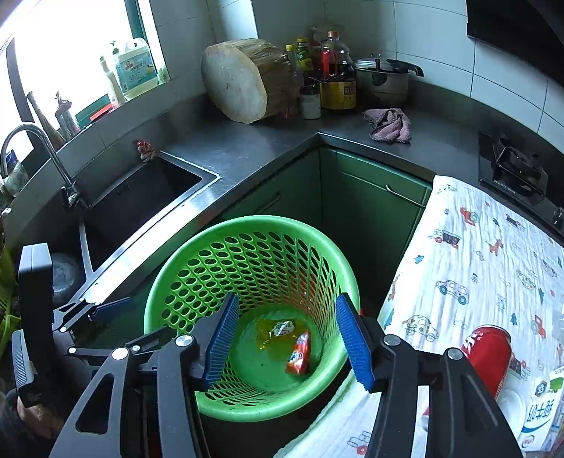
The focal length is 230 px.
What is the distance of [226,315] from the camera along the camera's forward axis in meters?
0.097

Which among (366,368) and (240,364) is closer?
(366,368)

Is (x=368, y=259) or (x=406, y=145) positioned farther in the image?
(x=368, y=259)

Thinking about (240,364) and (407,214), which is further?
(407,214)

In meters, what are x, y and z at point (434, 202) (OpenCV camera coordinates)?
(0.272, -0.050, 0.336)

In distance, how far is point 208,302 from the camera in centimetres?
36.6

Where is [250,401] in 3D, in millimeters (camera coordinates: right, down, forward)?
(-38, 201, 207)

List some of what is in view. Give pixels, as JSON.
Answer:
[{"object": "curved faucet", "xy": [55, 159]}]

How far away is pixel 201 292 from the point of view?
0.350 metres

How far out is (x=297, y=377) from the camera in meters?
0.361

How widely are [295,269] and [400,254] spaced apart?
17.24 inches

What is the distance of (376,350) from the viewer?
0.234ft

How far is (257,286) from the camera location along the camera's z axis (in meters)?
0.426

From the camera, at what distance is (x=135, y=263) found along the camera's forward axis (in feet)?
1.136

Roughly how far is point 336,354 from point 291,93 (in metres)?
0.607

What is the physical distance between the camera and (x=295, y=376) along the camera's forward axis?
0.363 meters

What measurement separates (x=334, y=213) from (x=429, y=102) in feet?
2.055

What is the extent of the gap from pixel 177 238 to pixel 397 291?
1.227 feet
